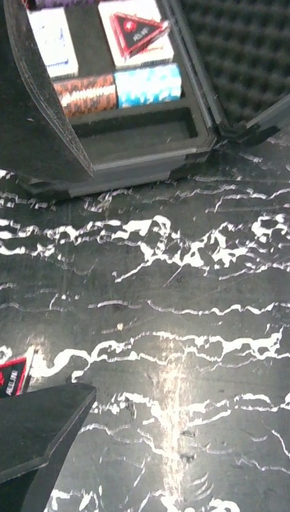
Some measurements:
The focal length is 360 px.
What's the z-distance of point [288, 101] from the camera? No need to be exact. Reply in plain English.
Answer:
Point [288, 101] sits about 35 centimeters away.
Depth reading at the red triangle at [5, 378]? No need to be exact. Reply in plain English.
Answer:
It's roughly 33 centimeters from the lens.
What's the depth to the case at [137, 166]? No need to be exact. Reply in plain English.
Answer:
The depth is 37 centimeters.
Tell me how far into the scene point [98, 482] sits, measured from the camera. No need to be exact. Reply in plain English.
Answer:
Around 30 centimeters.
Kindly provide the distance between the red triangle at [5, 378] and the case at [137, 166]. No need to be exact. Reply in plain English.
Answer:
Roughly 25 centimeters.
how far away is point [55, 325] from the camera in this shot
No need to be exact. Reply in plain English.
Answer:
Its depth is about 35 centimeters.
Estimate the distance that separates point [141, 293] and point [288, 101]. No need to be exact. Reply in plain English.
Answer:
Straight line: 23 centimeters.
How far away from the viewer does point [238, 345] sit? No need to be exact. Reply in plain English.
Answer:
Approximately 36 centimeters.
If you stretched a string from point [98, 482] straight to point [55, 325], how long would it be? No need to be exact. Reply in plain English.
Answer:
Roughly 15 centimeters.
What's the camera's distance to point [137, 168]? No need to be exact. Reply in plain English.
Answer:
That's 38 centimeters.
